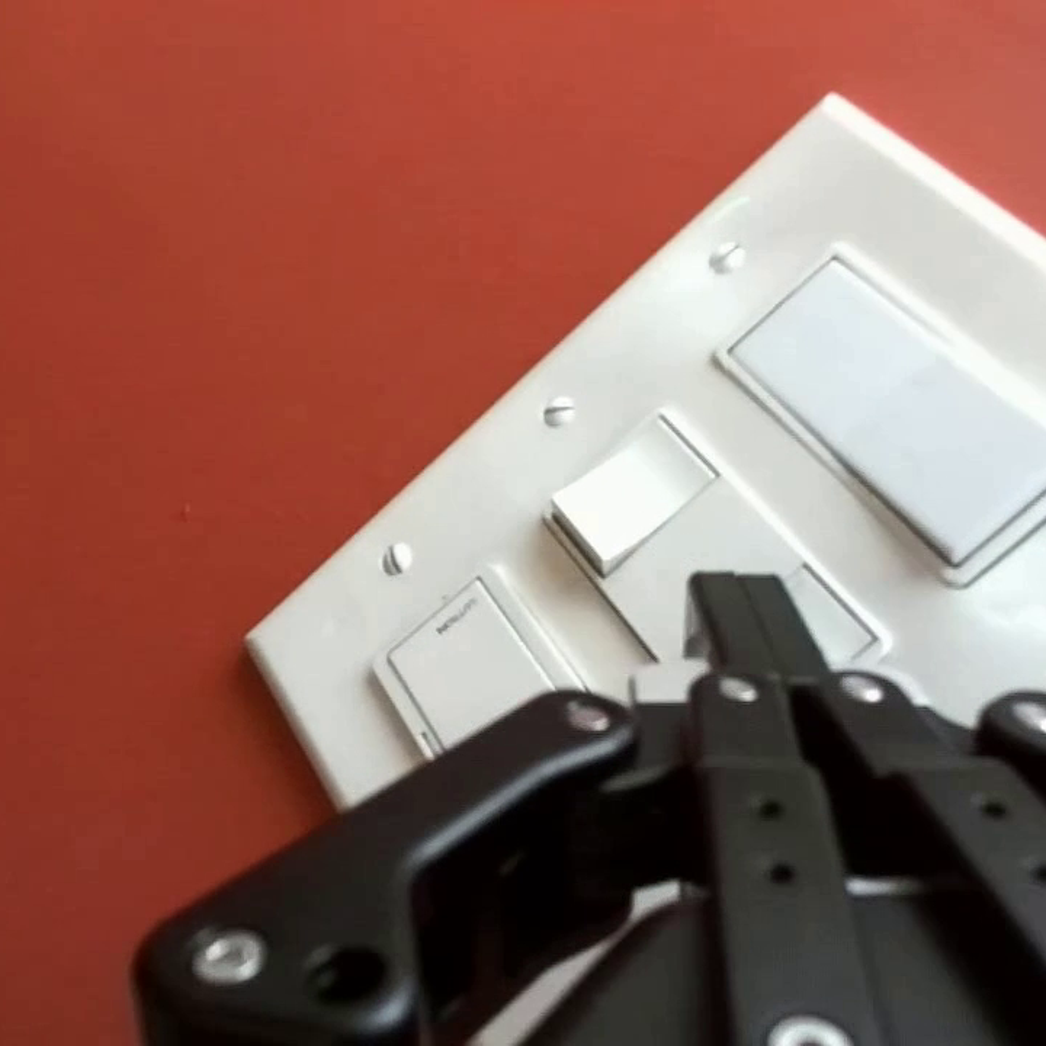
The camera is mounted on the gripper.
Input: Please, the length of the broad flat paddle? A rough figure will do. Reply in plain English.
Output: About 6 centimetres, I think.
Input: What would you say the width of the broad flat paddle is? A rough figure will do. Reply in plain English.
Output: Maybe 3 centimetres.
Input: For this image, determine the depth of the wall socket. A rough figure will do. Reply in plain English.
Output: Estimated at 19 centimetres.
Input: camera to the broad flat paddle distance pls
A rough figure will do. Reply in plain English.
Output: Estimated at 19 centimetres.
